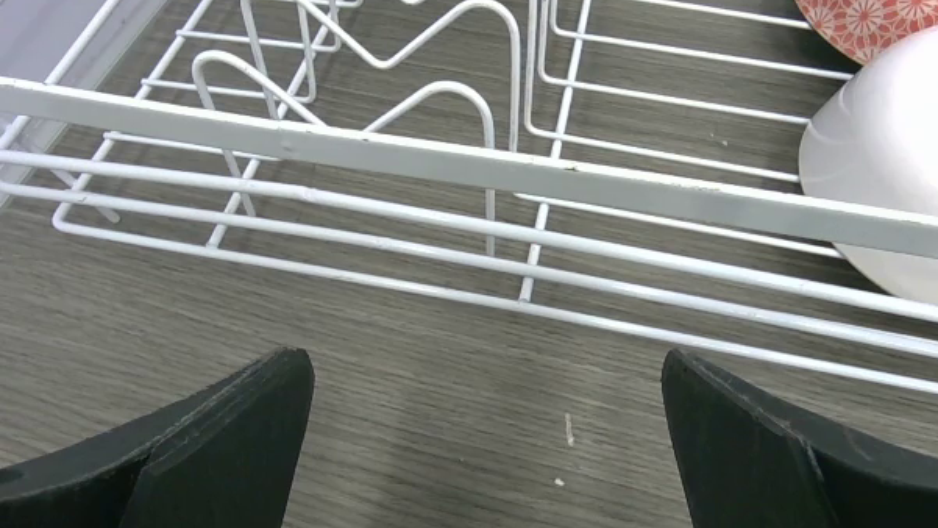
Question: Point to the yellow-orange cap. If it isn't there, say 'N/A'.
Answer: N/A

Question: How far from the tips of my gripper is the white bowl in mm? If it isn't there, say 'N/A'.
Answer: 141

